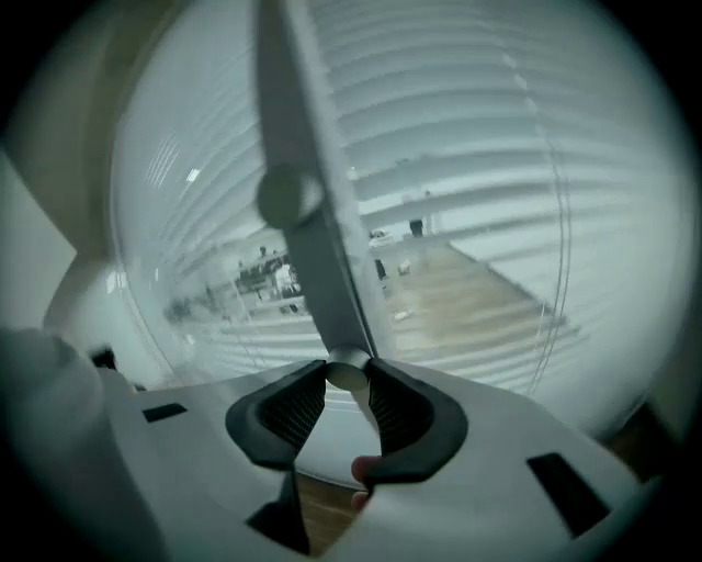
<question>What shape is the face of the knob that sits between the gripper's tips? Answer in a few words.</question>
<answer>Round, like a disc</answer>
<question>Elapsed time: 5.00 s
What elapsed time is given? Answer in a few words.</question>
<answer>5.00 s</answer>
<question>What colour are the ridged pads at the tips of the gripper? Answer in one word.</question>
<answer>Black</answer>
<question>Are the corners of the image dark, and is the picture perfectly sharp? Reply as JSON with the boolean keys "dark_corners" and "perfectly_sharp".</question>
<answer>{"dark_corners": true, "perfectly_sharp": false}</answer>
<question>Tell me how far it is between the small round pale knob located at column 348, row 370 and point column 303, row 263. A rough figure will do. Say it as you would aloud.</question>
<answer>Seventy-one millimetres</answer>
